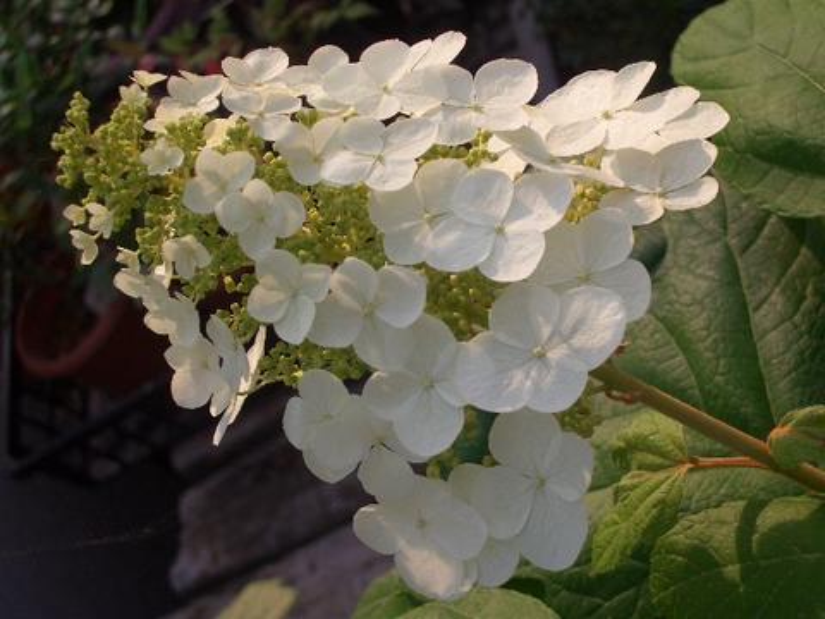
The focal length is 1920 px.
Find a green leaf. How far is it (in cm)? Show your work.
Position in the image: (636, 518)
Endpoints: (592, 568), (683, 470)
Size in pixels = √((683 − 592)² + (568 − 470)²) = 134 px
Actual size ≈ 3.2 cm
Distance from the camera = focal length × actual size ÷ size in pixels = 1920 × 3.2 ÷ 134 = 45.9 cm
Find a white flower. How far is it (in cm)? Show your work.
Position in the image: (540, 348)
Endpoints: (461, 391), (623, 303)
Size in pixels = √((623 − 461)² + (391 − 303)²) = 184 px
Actual size ≈ 3.9 cm
Distance from the camera = focal length × actual size ÷ size in pixels = 1920 × 3.9 ÷ 184 = 40.7 cm
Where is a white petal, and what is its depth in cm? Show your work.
Position in the image: (495, 373)
Endpoints: (459, 353), (530, 394)
Size in pixels = √((530 − 459)² + (394 − 353)²) = 82 px
Actual size ≈ 1.7 cm
Distance from the camera = focal length × actual size ÷ size in pixels = 1920 × 1.7 ÷ 82 = 39.8 cm
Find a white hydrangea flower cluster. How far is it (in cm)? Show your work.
Position in the image: (428, 229)
Endpoints: (336, 49), (547, 564)
Size in pixels = √((547 − 336)² + (564 − 49)²) = 557 px
Actual size ≈ 12.3 cm
Distance from the camera = focal length × actual size ÷ size in pixels = 1920 × 12.3 ÷ 557 = 42.4 cm
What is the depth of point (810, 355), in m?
0.549
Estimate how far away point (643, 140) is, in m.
0.440
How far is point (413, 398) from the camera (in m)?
0.409
